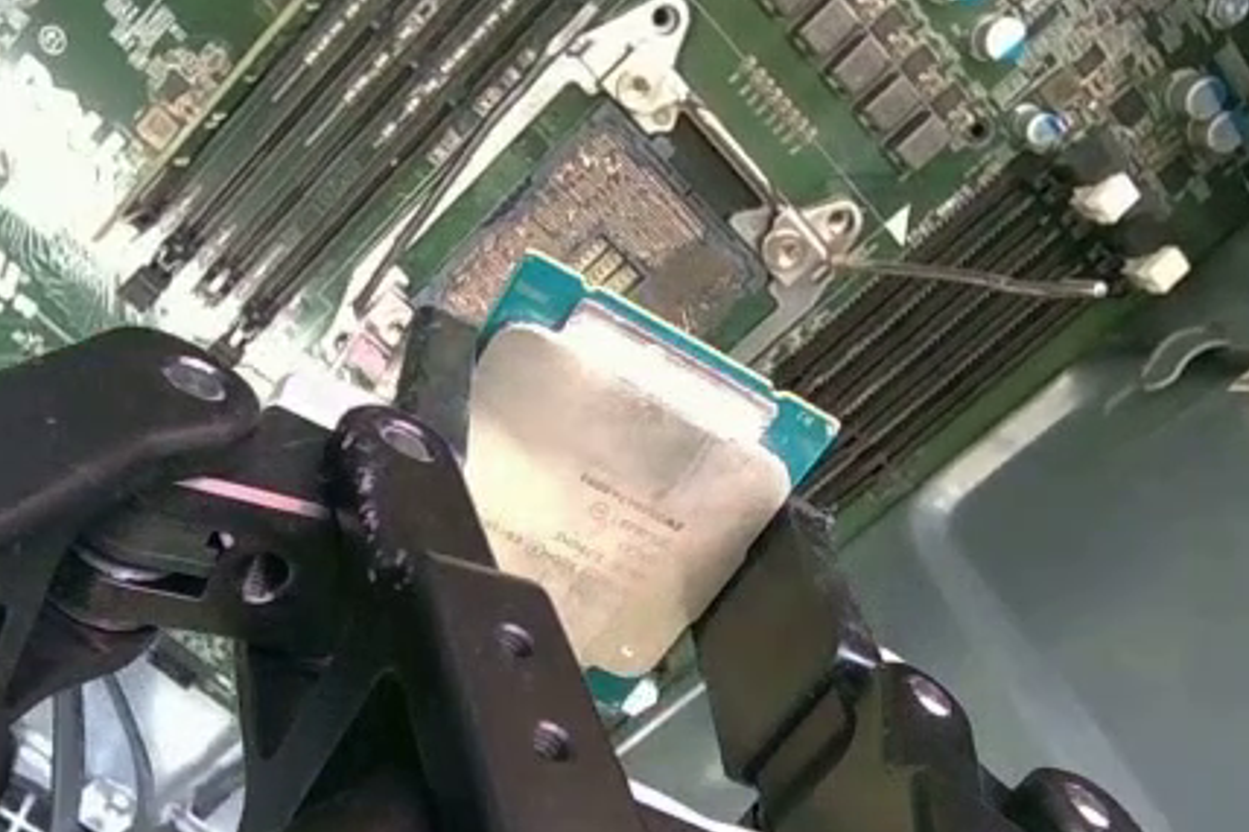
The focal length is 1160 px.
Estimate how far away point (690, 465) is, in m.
0.141
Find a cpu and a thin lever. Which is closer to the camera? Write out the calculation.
Cpu: pixel (628, 509), depth ≈ 14.4 cm
Thin lever: pixel (973, 275), depth ≈ 25.1 cm
Compare the depths: 14.4 < 25.1
Closer to the camera: cpu
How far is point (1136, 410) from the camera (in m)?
0.246
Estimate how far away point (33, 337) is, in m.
0.255
